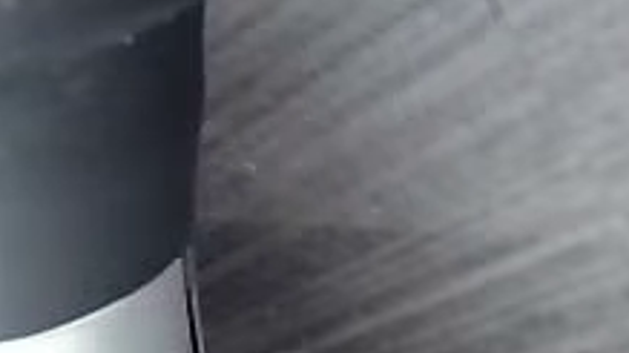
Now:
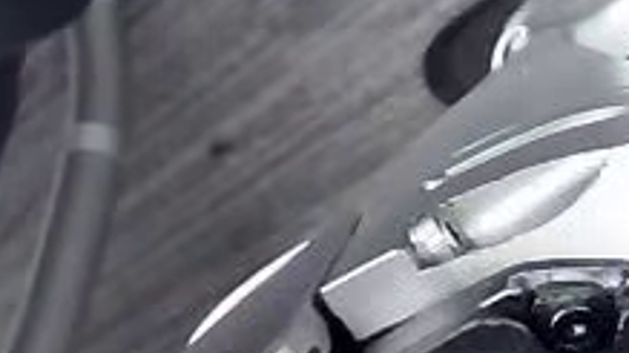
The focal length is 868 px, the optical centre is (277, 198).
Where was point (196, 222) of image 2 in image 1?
hidden
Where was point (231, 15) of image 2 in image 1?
out of view
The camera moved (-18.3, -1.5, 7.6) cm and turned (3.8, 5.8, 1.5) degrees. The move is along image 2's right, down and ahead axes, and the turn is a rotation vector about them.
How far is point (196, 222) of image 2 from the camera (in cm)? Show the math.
Match in image 1: hidden, so can't triangulate
Estimated depth ≈ 77.9 cm
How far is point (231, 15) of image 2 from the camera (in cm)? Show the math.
Match in image 1: out of view, so can't triangulate
Estimated depth ≈ 69.7 cm
